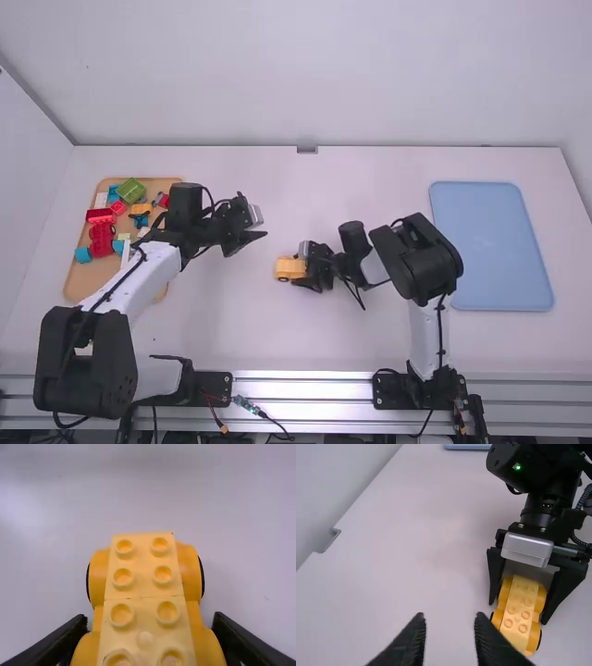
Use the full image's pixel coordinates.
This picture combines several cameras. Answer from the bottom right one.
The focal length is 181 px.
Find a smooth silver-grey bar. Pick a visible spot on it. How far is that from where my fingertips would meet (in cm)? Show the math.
Where the fingertips would meet: at (448, 622), depth ~ 9.5 cm
Smooth silver-grey bar: at (527, 551), depth ~ 17.3 cm
Ahead = object depth - fingertip depth = 17.3 - 9.5 = 7.8 cm
Right of the fingertips ~ 7.5 cm
Down from the fingertips ~ -4.0 cm
Total distance = sqrt(ahead**2 + right**2 + down**2) = sqrt(7.8**2 + 7.5**2 + (-4.0)**2) = 11.5 cm
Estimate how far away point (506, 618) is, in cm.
21.2
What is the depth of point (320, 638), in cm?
27.9
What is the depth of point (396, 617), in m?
0.277
